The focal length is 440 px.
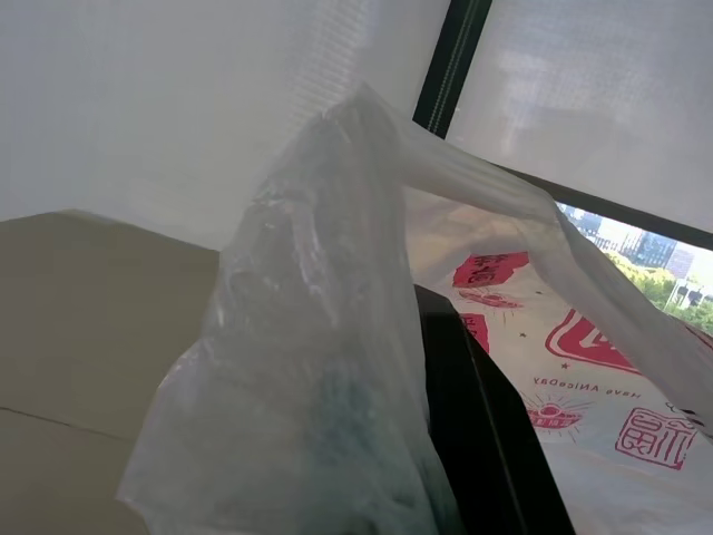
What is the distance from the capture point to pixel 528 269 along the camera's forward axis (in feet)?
0.437

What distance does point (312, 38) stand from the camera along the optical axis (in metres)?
0.664

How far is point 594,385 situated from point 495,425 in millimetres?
100

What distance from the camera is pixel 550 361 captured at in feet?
0.469

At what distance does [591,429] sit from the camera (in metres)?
0.144

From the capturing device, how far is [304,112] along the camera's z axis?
723 millimetres

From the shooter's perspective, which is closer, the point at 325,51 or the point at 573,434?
the point at 573,434

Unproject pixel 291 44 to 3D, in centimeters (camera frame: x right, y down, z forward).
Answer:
(-10.0, -34.6, 67.1)

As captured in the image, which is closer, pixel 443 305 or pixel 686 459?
pixel 443 305

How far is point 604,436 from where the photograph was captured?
0.143 meters

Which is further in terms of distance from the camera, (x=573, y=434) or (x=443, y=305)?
(x=573, y=434)

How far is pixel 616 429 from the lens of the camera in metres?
0.142

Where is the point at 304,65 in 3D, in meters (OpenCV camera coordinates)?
(-0.082, -0.322, 0.692)

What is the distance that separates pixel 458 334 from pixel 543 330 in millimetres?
81

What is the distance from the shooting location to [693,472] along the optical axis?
0.133 meters

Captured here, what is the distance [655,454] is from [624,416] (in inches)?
0.56

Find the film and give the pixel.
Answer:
[312, 369]
